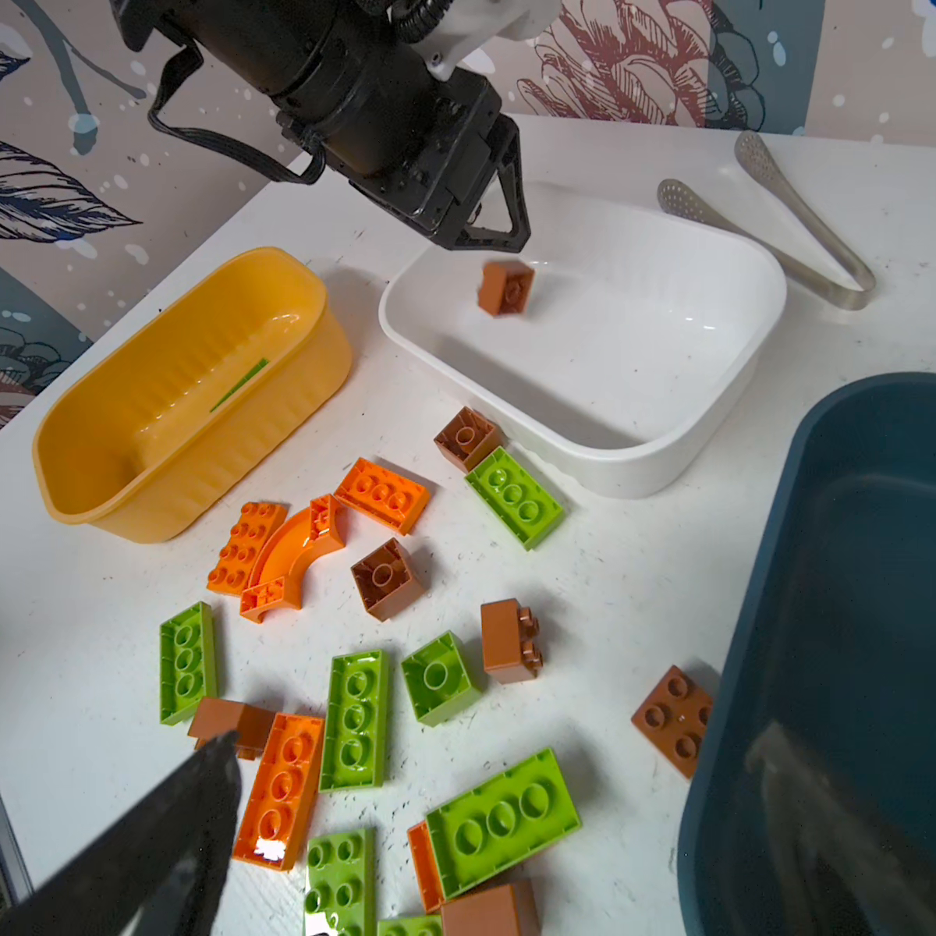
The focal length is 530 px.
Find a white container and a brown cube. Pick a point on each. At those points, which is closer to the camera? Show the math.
White container: at (607, 378), depth ≈ 36.2 cm
Brown cube: at (674, 713), depth ≈ 23.3 cm
Depths: 23.3 < 36.2
Answer: brown cube
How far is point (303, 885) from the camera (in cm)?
25.9
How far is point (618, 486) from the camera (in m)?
0.289
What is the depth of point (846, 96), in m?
0.413
